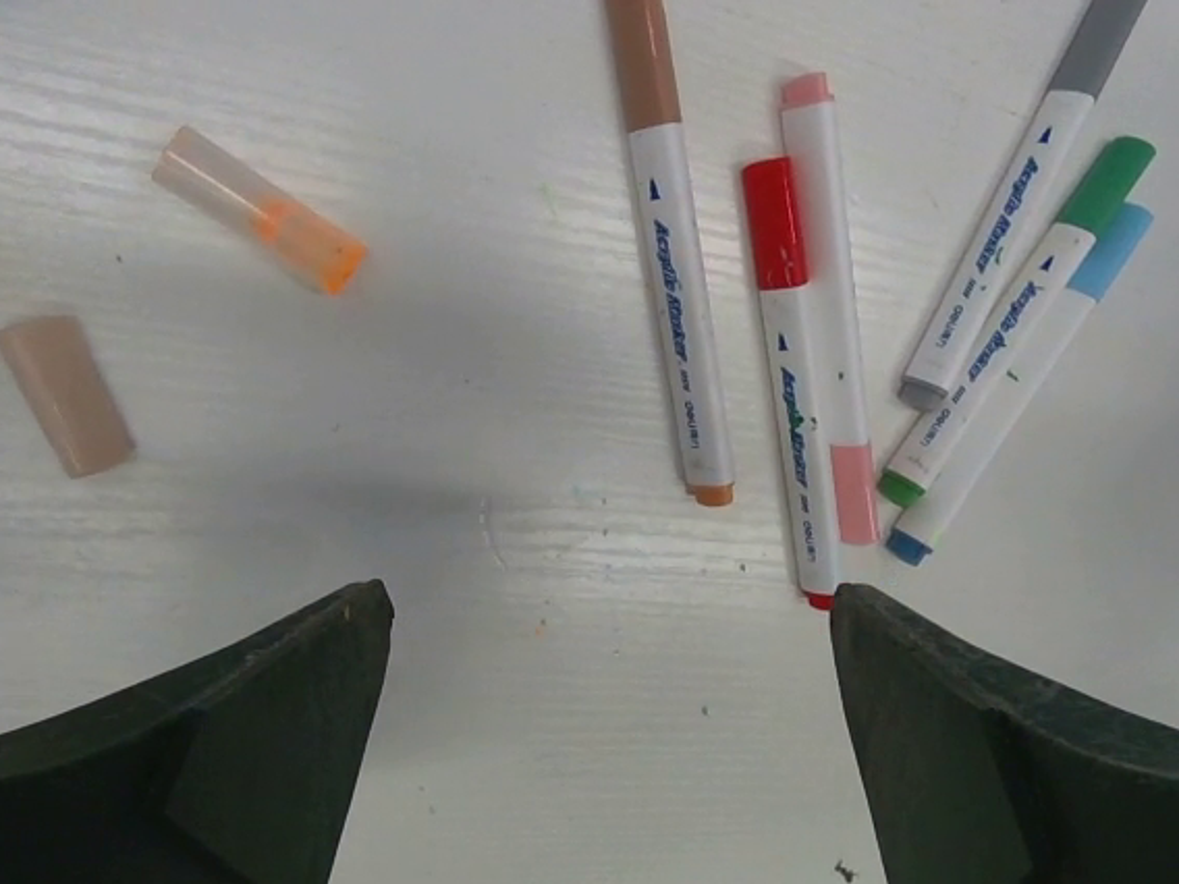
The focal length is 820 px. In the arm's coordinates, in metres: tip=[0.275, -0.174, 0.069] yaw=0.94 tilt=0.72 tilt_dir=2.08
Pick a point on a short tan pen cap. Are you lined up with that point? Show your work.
Short tan pen cap: at (46, 351)
Spot straight below the gripper: (535, 519)
Offset right in the picture: about -0.096 m
Offset up in the picture: about 0.045 m
Picture right, in the arm's axes = (cos(yaw), sin(yaw)) = (cos(0.94), sin(0.94)) = (0.590, 0.808)
Picture up, in the arm's axes = (-sin(yaw), cos(yaw)) = (-0.808, 0.590)
Move = offset right * picture right + offset up * picture up = -0.096 * (0.590, 0.808) + 0.045 * (-0.808, 0.590) = (-0.093, -0.051) m
Goal = tip + move = (0.275, -0.174) + (-0.093, -0.051) = (0.182, -0.225) m
Length of the move = sqrt((-0.093)^2 + (-0.051)^2) = 0.106 m
Lined up (within 0.02 m)? 0.106 >= 0.02, so no
